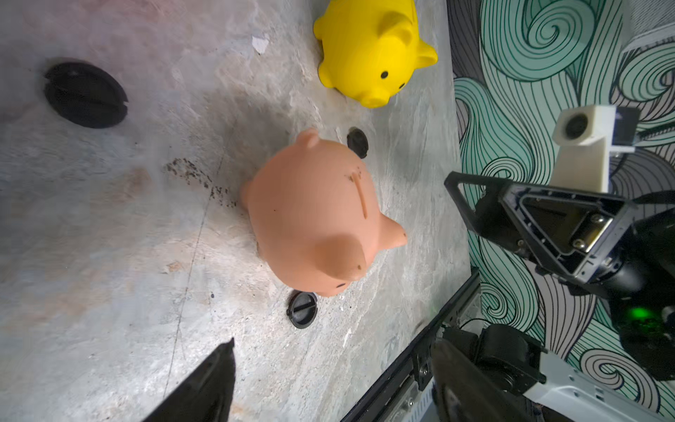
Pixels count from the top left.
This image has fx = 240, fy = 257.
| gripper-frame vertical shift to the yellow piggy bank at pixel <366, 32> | Up: 13.4 centimetres. |
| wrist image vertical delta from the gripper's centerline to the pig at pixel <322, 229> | Up: 0.8 centimetres. |
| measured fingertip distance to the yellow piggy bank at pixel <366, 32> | 26.3 centimetres. |
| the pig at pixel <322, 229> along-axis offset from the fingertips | 7.7 centimetres. |
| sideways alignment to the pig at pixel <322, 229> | Left: 0.7 centimetres. |
